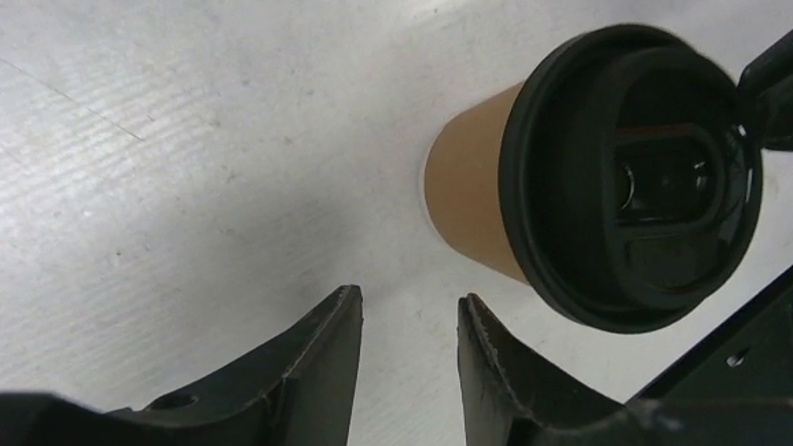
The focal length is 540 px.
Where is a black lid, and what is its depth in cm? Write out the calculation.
Pixel: (631, 159)
Endpoints: (576, 39), (679, 317)
Size in pixels = √((679 − 576)² + (317 − 39)²) = 296 px
Actual size ≈ 8.2 cm
Distance = focal length × actual size / size in pixels = 540 × 8.2 / 296 = 15.0 cm
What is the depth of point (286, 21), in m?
0.198
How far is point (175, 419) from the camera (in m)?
0.061
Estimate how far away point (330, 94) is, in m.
0.208
